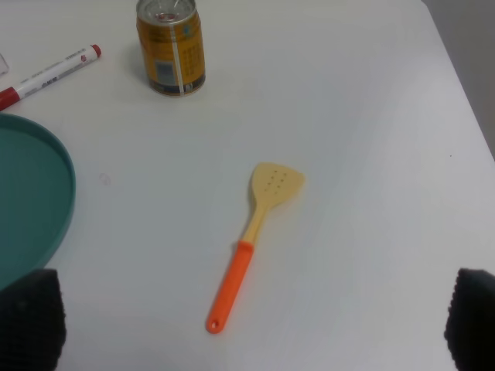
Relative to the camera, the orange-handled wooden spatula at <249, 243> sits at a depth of 0.394 metres.
